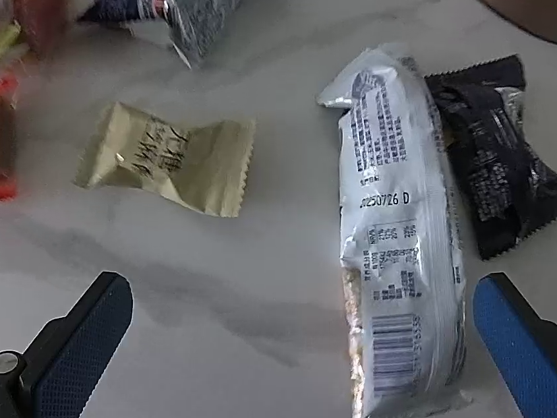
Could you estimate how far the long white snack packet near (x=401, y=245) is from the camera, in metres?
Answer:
The long white snack packet near (x=401, y=245) sits about 0.135 metres away.
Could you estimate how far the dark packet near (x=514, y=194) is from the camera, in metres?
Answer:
The dark packet near (x=514, y=194) sits about 0.150 metres away.
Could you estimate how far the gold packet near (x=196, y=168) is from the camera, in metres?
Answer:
The gold packet near (x=196, y=168) sits about 0.141 metres away.
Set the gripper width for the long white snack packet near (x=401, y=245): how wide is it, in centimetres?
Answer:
Probably around 4.2 centimetres.
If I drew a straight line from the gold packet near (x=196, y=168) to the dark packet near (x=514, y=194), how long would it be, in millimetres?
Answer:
That's roughly 127 millimetres.
